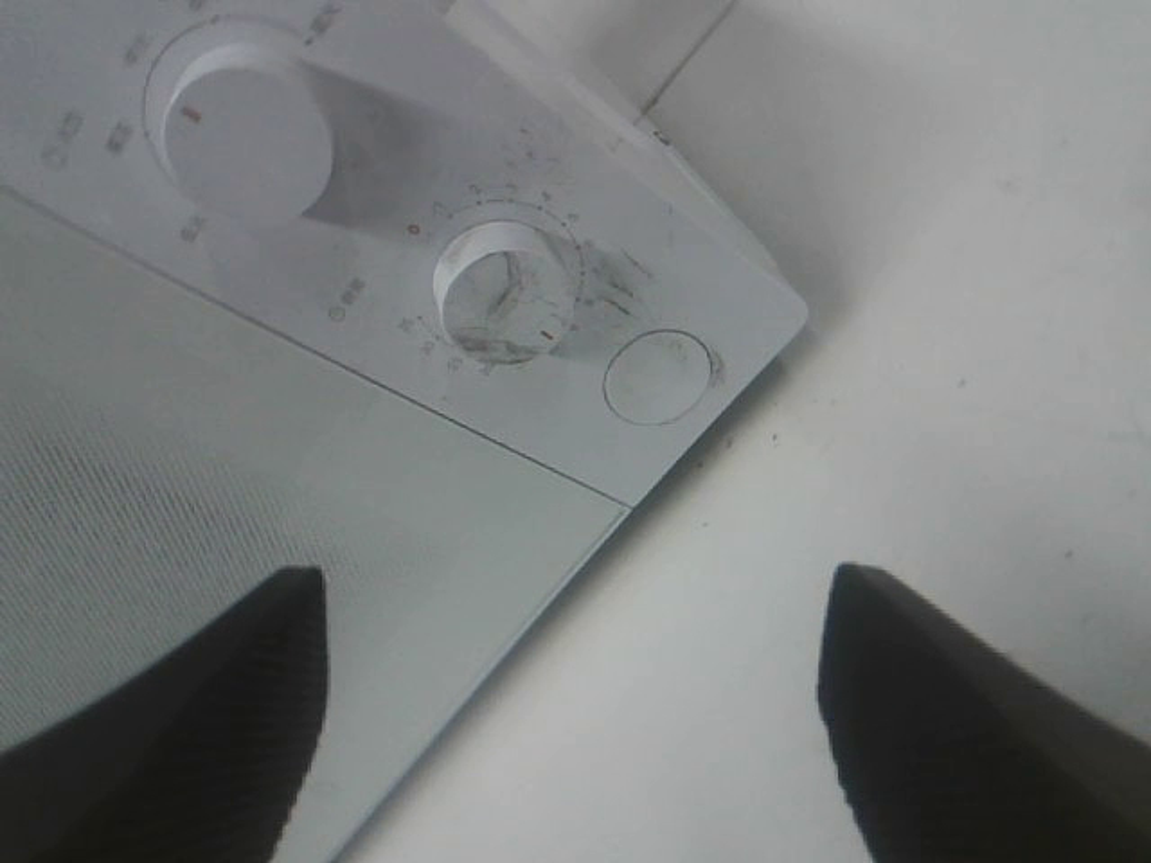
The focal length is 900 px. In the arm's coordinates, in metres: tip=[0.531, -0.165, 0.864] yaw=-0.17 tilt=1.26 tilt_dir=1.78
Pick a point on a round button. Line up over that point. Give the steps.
Round button: pixel (657, 378)
Spot straight below the gripper: (1044, 827)
Error right in the picture ≈ -0.054 m
Error up in the picture ≈ 0.135 m
Picture right, in the arm's axes = (cos(yaw), sin(yaw)) = (cos(-0.17), sin(-0.17)) = (0.986, -0.169)
Picture up, in the arm's axes = (-sin(yaw), cos(yaw)) = (0.169, 0.986)
Move = error right · picture right + error up · picture up = -0.054 · (0.986, -0.169) + 0.135 · (0.169, 0.986) = (-0.030, 0.142) m
New position = tip + move = (0.531, -0.165) + (-0.030, 0.142) = (0.501, -0.023) m
Distance to move = √((-0.030)² + 0.142²) = 0.145 m
Lined up before moving (within 0.02 m)? 0.145 ≥ 0.02, so no
